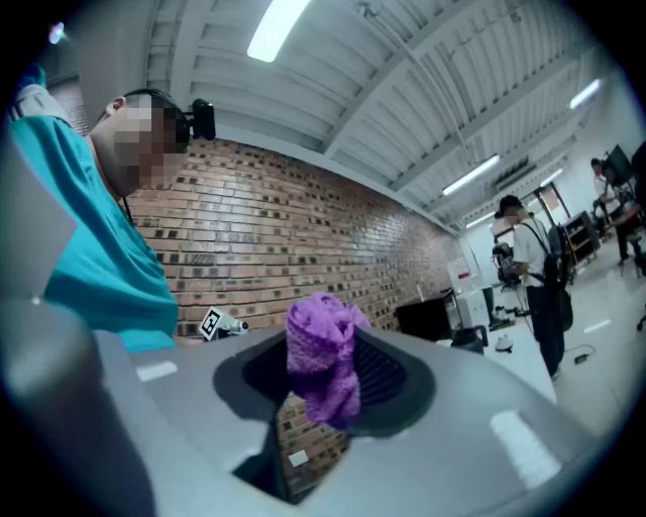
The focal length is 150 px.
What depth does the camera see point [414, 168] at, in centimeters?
210.6 cm
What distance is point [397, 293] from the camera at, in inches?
50.8 in
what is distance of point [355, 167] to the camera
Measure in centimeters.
202.0 cm
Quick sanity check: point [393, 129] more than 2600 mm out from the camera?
no
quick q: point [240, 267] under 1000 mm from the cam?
yes
